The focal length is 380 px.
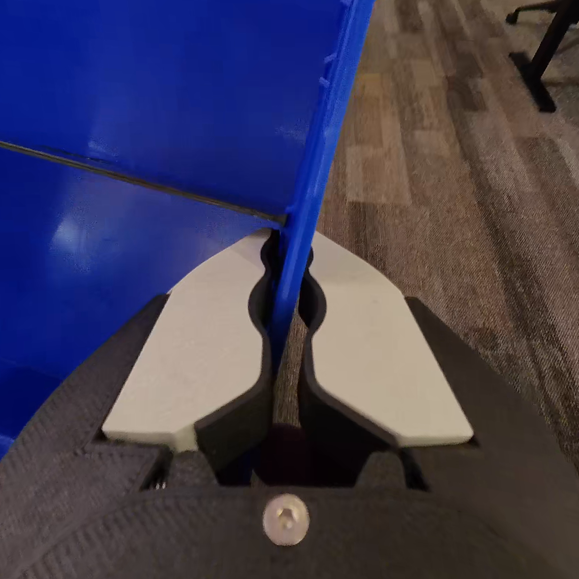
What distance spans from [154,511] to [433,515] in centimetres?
3.7

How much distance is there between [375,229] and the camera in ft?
4.511

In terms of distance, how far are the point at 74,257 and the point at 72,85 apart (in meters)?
0.090

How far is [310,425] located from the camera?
0.078 meters

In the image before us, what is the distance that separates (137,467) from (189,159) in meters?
0.159

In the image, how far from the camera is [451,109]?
178.0cm

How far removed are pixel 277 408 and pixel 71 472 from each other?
103.0 cm

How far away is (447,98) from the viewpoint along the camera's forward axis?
1831mm

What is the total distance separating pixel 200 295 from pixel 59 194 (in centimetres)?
15.7

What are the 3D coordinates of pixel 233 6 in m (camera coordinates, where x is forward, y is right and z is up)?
(0.170, -0.027, 0.137)

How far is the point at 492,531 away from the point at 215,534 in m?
0.036

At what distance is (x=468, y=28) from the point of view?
2243 mm

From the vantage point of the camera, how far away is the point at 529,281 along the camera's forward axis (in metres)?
1.268

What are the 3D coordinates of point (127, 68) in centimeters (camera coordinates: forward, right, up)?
(18.1, -8.2, 11.2)

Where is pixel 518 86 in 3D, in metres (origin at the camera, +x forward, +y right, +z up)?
(1.901, 1.197, 1.073)

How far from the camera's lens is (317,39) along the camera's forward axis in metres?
0.169

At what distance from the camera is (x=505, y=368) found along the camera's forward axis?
1113 mm

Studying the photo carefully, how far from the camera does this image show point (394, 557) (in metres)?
0.050
